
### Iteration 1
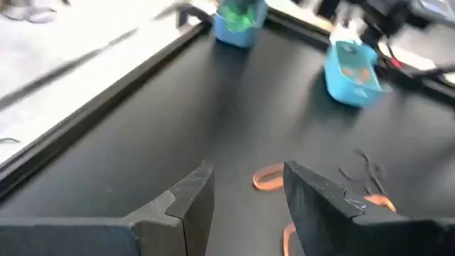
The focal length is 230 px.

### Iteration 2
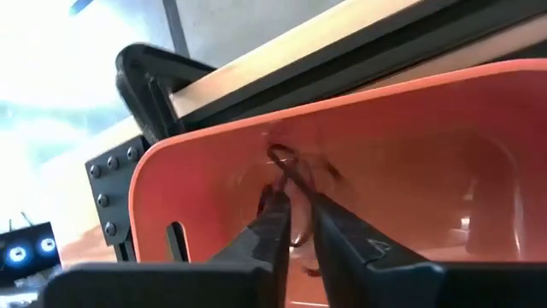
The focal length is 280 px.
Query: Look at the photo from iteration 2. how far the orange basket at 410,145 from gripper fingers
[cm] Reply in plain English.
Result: 5.1 cm in a straight line.
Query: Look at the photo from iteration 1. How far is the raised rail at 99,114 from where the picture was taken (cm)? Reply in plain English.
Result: Close to 33.7 cm.
